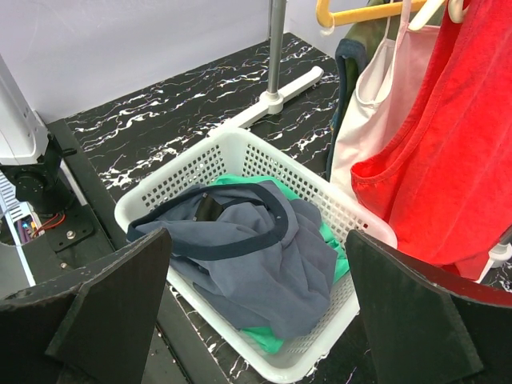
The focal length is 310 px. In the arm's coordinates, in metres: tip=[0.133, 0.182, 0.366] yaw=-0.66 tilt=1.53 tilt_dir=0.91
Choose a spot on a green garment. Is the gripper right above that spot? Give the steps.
Green garment: pixel (264, 336)
Where the gripper would land: (256, 351)
Error right in the picture ≈ 0.010 m
Error up in the picture ≈ 0.028 m
Picture right, in the arm's axes = (cos(yaw), sin(yaw)) = (cos(-0.66), sin(-0.66)) = (0.790, -0.613)
Picture up, in the arm's axes = (-sin(yaw), cos(yaw)) = (0.613, 0.790)
Move = error right × picture right + error up × picture up = 0.010 × (0.790, -0.613) + 0.028 × (0.613, 0.790) = (0.025, 0.016) m
Goal = tip + move = (0.133, 0.182) + (0.025, 0.016) = (0.158, 0.198) m
Distance to move = √(0.025² + 0.016²) = 0.030 m
Lined up (within 0.02 m)? 0.030 ≥ 0.02, so no
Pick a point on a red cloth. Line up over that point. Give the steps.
Red cloth: pixel (438, 183)
Where the gripper would land: (256, 351)
Error right in the picture ≈ 0.216 m
Error up in the picture ≈ 0.160 m
Picture right, in the arm's axes = (cos(yaw), sin(yaw)) = (cos(-0.66), sin(-0.66)) = (0.790, -0.613)
Picture up, in the arm's axes = (-sin(yaw), cos(yaw)) = (0.613, 0.790)
Move = error right × picture right + error up × picture up = 0.216 × (0.790, -0.613) + 0.160 × (0.613, 0.790) = (0.269, -0.006) m
Goal = tip + move = (0.133, 0.182) + (0.269, -0.006) = (0.402, 0.176) m
Distance to move = √(0.269² + (-0.006)²) = 0.269 m
Lined up before the move (within 0.02 m)? 0.269 ≥ 0.02, so no
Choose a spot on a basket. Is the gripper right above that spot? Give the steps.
Basket: pixel (235, 151)
Where the gripper would land: (256, 351)
Error right in the picture ≈ -0.038 m
Error up in the picture ≈ 0.343 m
Picture right, in the arm's axes = (cos(yaw), sin(yaw)) = (cos(-0.66), sin(-0.66)) = (0.790, -0.613)
Picture up, in the arm's axes = (-sin(yaw), cos(yaw)) = (0.613, 0.790)
Move = error right × picture right + error up × picture up = -0.038 × (0.790, -0.613) + 0.343 × (0.613, 0.790) = (0.180, 0.294) m
Goal = tip + move = (0.133, 0.182) + (0.180, 0.294) = (0.313, 0.476) m
Distance to move = √(0.180² + 0.294²) = 0.345 m
Lined up (within 0.02 m)? 0.345 ≥ 0.02, so no
